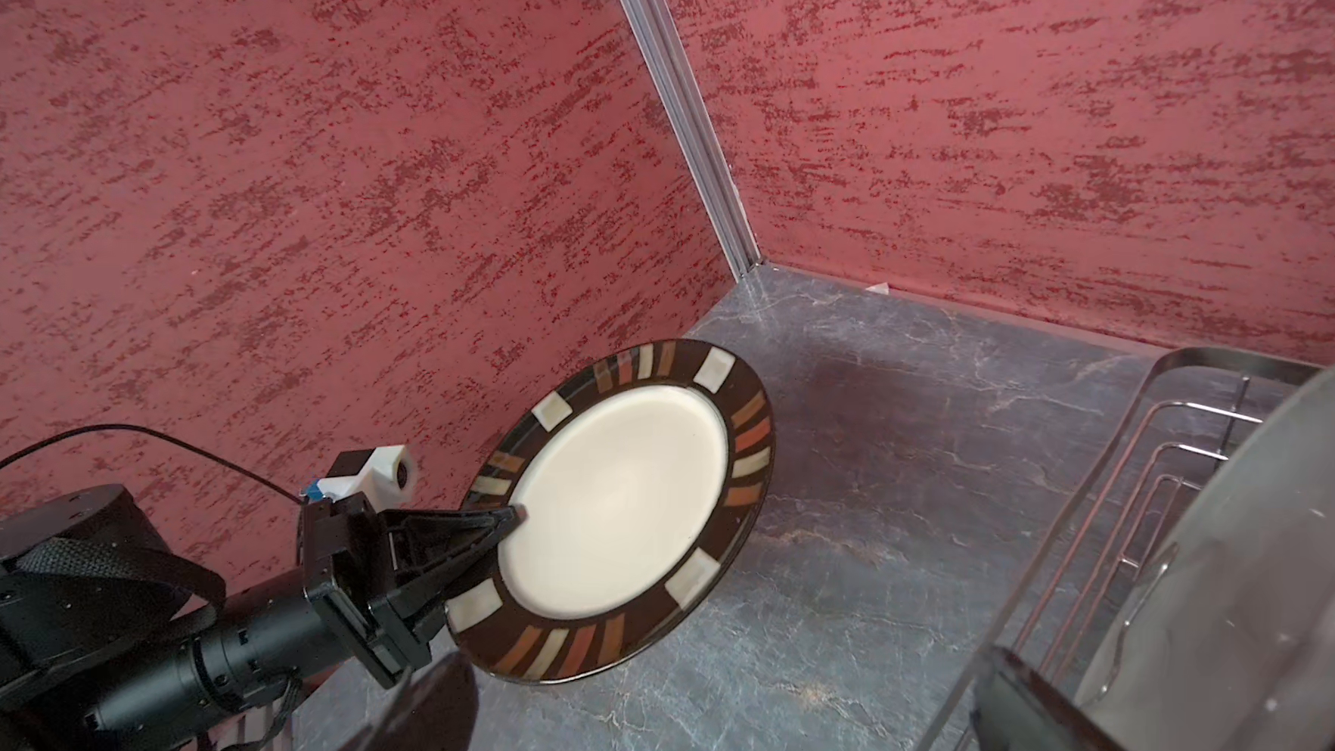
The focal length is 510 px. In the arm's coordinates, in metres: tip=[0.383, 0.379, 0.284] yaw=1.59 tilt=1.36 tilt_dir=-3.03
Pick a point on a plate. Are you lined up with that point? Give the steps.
Plate: pixel (621, 502)
Going straight down, the gripper lands: below the picture
Error right in the picture ≈ -0.115 m
Error up in the picture ≈ 0.166 m
Picture right, in the arm's axes = (cos(yaw), sin(yaw)) = (cos(1.59), sin(1.59)) = (-0.019, 1.000)
Picture up, in the arm's axes = (-sin(yaw), cos(yaw)) = (-1.000, -0.019)
Move = error right × picture right + error up × picture up = -0.115 × (-0.019, 1.000) + 0.166 × (-1.000, -0.019) = (-0.164, -0.118) m
Target = tip + move = (0.383, 0.379) + (-0.164, -0.118) = (0.219, 0.261) m
Distance to move = √((-0.164)² + (-0.118)²) = 0.202 m
Lined up (within 0.02 m)? 0.202 ≥ 0.02, so no
